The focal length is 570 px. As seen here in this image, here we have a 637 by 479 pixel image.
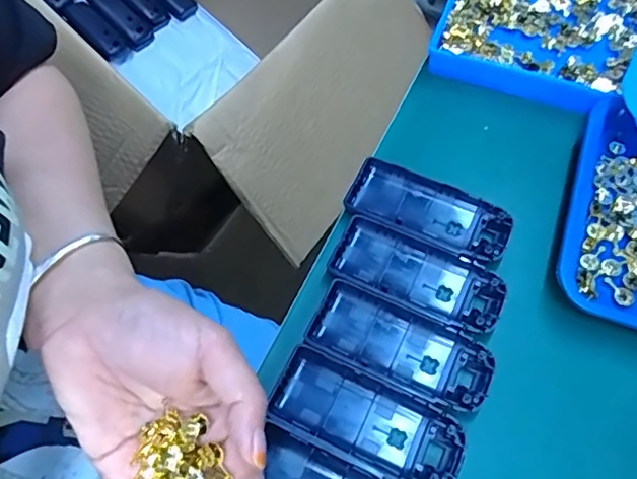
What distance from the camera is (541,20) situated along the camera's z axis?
0.457 meters

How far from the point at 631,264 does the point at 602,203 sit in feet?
0.148

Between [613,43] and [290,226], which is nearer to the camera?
[613,43]

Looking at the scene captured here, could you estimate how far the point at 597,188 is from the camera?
382mm

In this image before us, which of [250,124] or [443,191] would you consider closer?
[443,191]

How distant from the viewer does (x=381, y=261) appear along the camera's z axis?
0.367 metres

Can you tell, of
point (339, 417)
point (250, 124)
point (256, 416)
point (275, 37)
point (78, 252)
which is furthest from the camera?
point (275, 37)

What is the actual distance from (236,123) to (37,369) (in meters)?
0.270

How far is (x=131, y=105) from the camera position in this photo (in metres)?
0.475

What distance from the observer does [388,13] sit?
2.044 ft

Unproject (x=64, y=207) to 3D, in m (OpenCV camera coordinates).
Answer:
(-0.137, -0.017, 0.308)

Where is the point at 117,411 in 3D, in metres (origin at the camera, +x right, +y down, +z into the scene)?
(-0.095, 0.081, 0.269)

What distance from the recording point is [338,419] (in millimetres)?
322

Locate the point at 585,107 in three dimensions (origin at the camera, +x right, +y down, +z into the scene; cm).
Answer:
(18.9, -9.4, 40.4)

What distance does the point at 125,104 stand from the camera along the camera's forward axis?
18.71 inches

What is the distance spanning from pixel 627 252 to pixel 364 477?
217 mm

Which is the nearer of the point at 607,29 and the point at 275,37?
the point at 607,29

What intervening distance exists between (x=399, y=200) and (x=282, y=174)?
0.631 feet

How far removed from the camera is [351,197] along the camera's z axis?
388 millimetres

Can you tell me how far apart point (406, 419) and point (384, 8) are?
0.462 metres

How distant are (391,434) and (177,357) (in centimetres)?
13.3

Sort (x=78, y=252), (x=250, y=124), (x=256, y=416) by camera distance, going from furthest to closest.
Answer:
(x=250, y=124) → (x=78, y=252) → (x=256, y=416)

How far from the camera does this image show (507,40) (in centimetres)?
44.8
